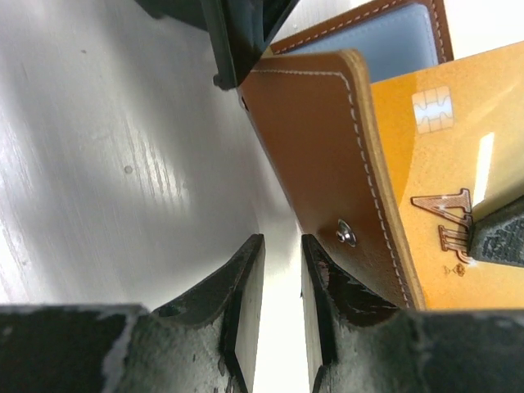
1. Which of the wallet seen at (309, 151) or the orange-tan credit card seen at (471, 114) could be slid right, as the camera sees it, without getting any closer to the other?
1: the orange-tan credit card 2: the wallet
1
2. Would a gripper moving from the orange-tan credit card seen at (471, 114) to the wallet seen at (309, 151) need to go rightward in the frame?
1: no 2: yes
1
